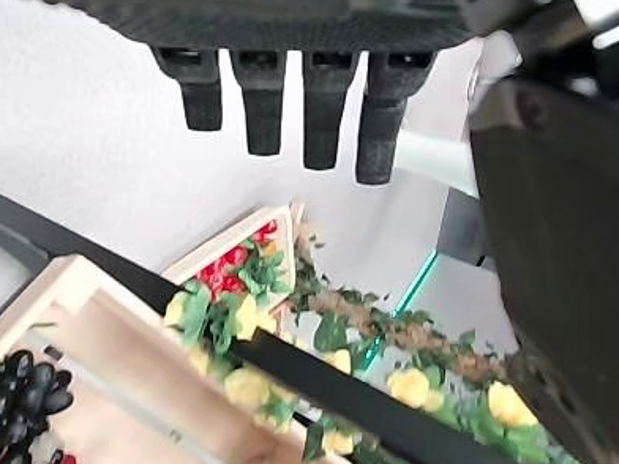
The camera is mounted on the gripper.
How much distance separates the camera from the point at (x=411, y=348)?
108.5 centimeters
How much distance separates the camera from the point at (x=225, y=278)?
104.7 centimeters
How much distance separates the camera from the point at (x=308, y=202)?
148.3 centimeters
How much distance separates the camera from the point at (x=199, y=400)?
47.7 centimeters
How much distance separates the camera from the point at (x=30, y=46)?
61.7 centimeters
How much distance separates the camera from the point at (x=87, y=21)?
67.5 centimeters
distance from camera to the point at (x=11, y=188)?
66.4 centimeters
